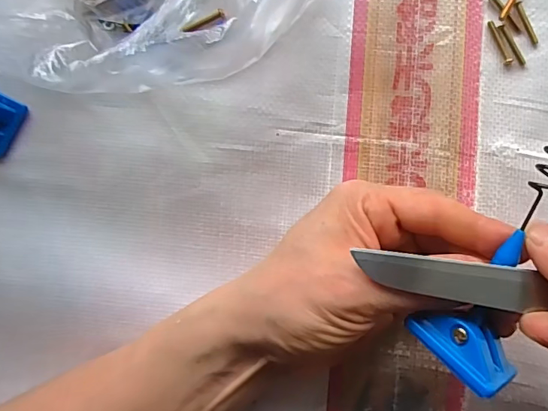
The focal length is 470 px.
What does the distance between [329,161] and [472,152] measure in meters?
0.081

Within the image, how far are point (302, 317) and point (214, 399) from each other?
6.9cm

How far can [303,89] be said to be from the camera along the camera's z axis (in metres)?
0.265

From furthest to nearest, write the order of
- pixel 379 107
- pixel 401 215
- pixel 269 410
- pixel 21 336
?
pixel 21 336, pixel 269 410, pixel 379 107, pixel 401 215

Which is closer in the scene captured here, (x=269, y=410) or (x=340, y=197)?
(x=340, y=197)

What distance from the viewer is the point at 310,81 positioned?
264 millimetres

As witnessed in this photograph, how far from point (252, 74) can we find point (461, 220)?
0.487 ft

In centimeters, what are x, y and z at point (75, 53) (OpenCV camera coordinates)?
(-9.7, -7.8, 24.5)

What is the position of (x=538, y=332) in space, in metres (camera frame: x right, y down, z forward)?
(0.103, 0.049, 0.173)

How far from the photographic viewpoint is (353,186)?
223 millimetres

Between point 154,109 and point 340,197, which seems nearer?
point 340,197

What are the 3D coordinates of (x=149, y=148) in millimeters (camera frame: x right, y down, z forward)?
(-71, -36, 289)

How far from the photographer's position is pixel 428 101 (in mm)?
248

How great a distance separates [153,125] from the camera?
11.28 inches

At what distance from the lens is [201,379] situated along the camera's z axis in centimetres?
23.5

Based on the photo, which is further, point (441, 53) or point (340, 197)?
point (441, 53)

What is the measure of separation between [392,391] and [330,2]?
0.223 metres

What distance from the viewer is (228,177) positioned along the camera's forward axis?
27.8 centimetres

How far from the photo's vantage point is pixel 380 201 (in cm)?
21.2

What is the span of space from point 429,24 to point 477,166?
86mm

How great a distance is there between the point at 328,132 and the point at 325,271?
95 millimetres

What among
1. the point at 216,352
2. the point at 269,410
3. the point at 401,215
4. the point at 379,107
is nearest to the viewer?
the point at 401,215

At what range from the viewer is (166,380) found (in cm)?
23.7
